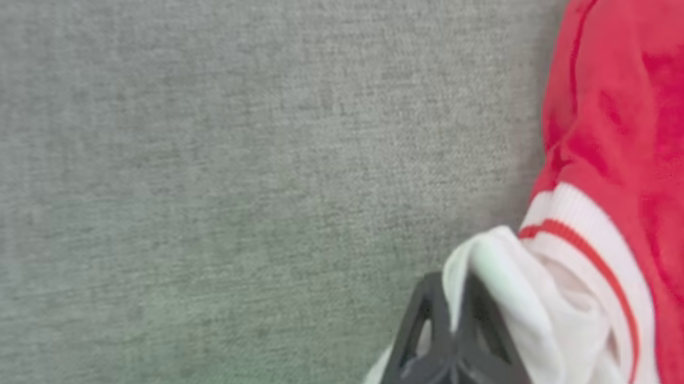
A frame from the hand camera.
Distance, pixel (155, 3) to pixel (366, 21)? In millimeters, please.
50
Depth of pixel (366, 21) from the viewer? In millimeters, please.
130
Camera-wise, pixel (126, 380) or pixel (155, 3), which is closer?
pixel (126, 380)
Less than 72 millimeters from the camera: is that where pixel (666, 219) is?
no
